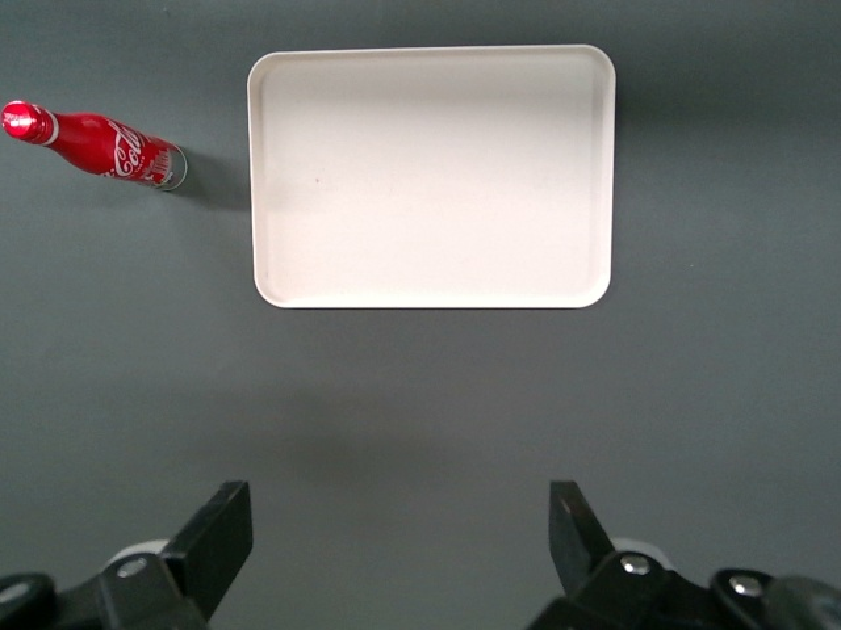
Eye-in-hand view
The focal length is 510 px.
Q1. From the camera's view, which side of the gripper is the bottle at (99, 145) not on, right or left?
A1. right

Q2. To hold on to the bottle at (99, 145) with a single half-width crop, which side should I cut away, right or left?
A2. right

